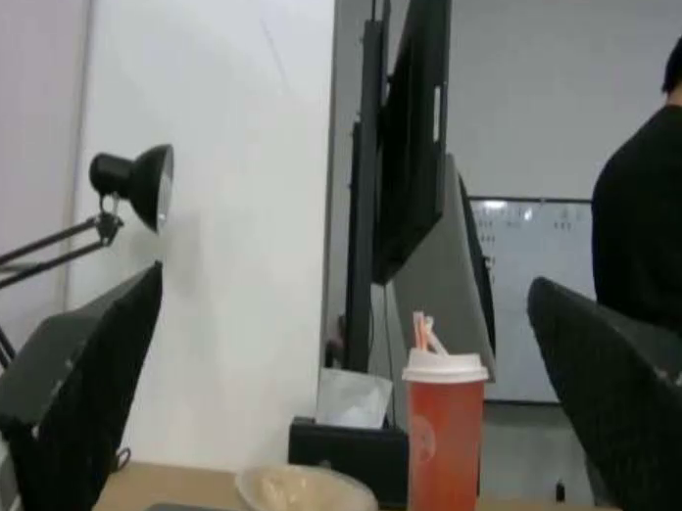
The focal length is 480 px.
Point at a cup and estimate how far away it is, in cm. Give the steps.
Pixel: (446, 382)
Edge pixels: (411, 473), (477, 479)
Apparent span = √((477 − 411)² + (479 − 473)²) = 66 px
True span ≈ 6.7 cm
Depth = focal length × true span / apparent span = 480 × 6.7 / 66 = 48.7 cm
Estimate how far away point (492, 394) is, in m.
3.01
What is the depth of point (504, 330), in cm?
304.3
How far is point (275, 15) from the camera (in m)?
1.00
